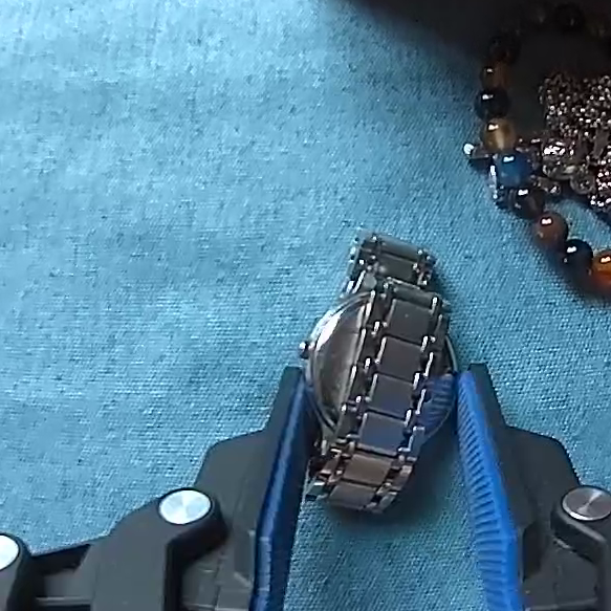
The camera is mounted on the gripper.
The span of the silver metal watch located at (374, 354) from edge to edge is 2.5 centimetres.
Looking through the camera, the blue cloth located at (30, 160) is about 13.8 centimetres away.
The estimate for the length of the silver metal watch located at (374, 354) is 5.4 centimetres.
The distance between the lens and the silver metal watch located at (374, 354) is 11.5 centimetres.
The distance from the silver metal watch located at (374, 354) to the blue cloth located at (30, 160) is 9.4 centimetres.
